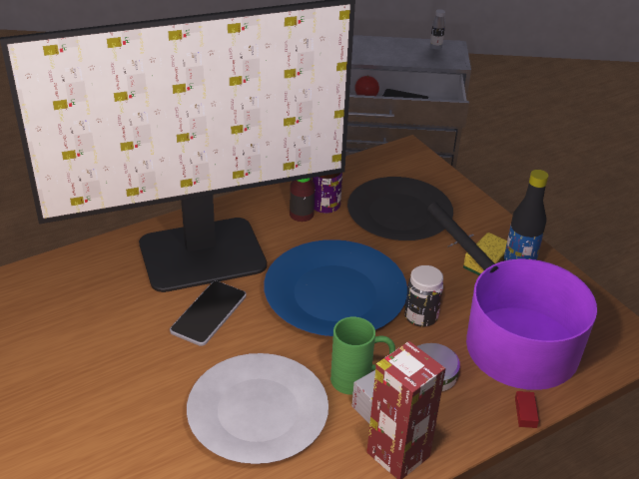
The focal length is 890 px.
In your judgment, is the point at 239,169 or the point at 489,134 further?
the point at 489,134

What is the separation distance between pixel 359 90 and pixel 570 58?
167.6 centimetres

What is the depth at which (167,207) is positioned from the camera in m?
3.171

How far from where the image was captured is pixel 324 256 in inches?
66.61

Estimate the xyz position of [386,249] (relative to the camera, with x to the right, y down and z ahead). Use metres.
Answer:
(0.131, 0.020, 1.730)

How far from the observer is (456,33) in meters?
4.101

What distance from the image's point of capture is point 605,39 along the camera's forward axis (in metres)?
4.086

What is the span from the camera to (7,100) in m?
3.700

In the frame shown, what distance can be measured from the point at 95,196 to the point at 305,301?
412 millimetres

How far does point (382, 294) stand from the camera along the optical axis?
5.309 ft

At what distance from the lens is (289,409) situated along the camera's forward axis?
140.9 cm

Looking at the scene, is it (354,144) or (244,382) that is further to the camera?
(354,144)

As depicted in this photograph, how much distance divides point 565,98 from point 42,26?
2.421m

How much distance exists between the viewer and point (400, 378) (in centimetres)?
120.7

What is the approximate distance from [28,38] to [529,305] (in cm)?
95.4

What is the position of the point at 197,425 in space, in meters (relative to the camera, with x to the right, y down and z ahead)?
(-0.188, 0.286, 1.367)

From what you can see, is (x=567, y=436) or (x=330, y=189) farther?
(x=567, y=436)
